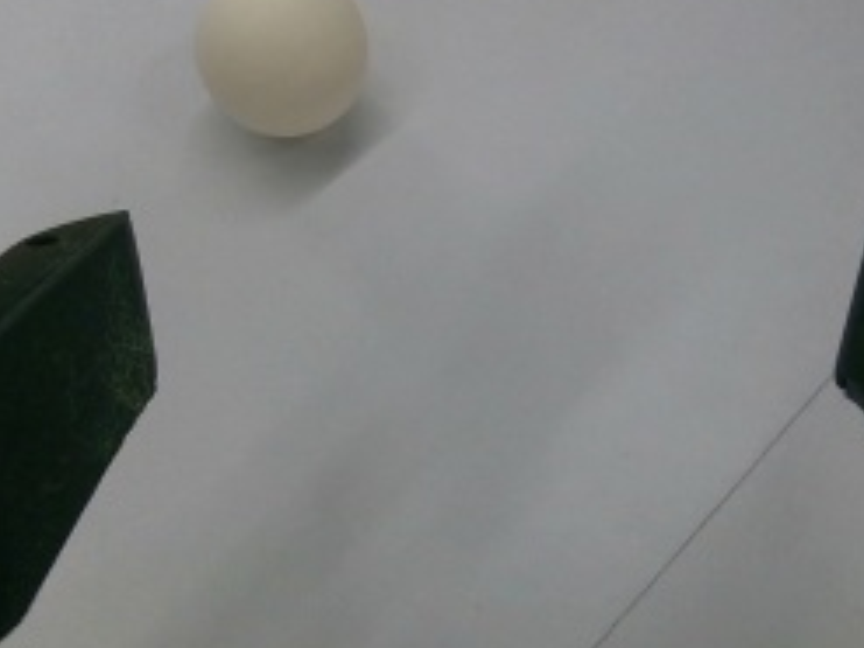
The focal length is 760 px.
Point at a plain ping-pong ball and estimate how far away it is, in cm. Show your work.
Position in the image: (281, 40)
Endpoints: (197, 47), (365, 47)
Size in pixels = 365 - 197 = 168 px
Real size ≈ 3.7 cm
Depth = focal length * real size / size in pixels = 760 * 3.7 / 168 = 16.7 cm
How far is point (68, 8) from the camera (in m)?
0.205
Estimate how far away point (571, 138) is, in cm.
19.5
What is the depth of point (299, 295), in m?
0.174
